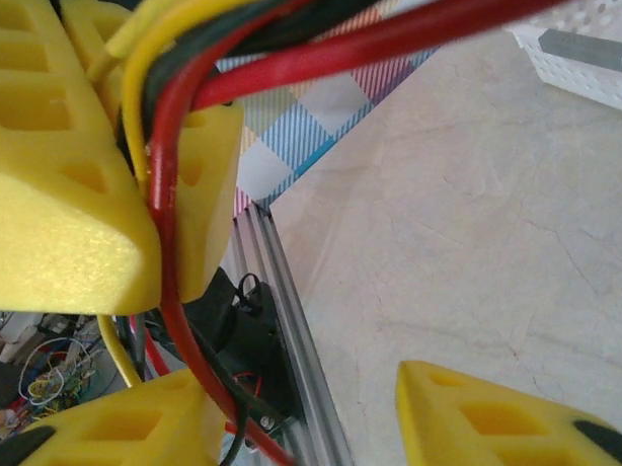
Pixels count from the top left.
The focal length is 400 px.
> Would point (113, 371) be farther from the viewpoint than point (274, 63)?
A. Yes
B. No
A. Yes
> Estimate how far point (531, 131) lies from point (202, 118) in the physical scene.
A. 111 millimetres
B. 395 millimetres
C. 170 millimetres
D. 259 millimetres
B. 395 millimetres
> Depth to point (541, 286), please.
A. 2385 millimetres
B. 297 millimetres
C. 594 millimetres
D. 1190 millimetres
B. 297 millimetres
